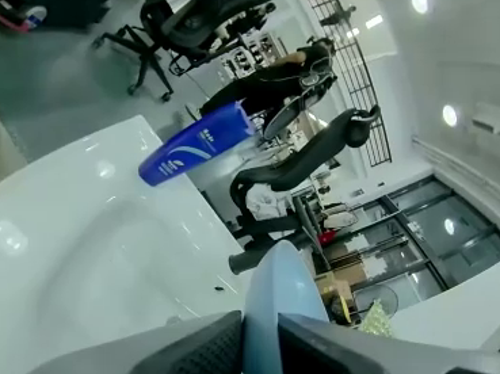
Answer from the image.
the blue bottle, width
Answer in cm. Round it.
5
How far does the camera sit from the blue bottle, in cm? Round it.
24
